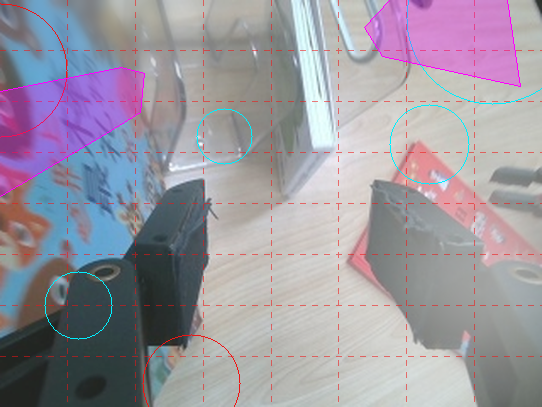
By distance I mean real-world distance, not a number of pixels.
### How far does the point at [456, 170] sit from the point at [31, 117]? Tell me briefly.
My estimate is 18.2 inches.

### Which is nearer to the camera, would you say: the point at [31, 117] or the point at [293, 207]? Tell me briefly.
the point at [31, 117]

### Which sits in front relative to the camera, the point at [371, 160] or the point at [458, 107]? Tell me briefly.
The point at [371, 160] is closer to the camera.

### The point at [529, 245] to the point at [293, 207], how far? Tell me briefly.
Roughly 12.5 inches.

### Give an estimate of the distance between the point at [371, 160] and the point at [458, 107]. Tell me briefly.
About 6.7 inches apart.

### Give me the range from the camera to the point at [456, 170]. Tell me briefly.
The camera is 18.3 inches from the point at [456, 170].

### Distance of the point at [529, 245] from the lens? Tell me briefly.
The point at [529, 245] sits about 18.4 inches away.

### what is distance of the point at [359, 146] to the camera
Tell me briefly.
It's about 16.3 inches away.

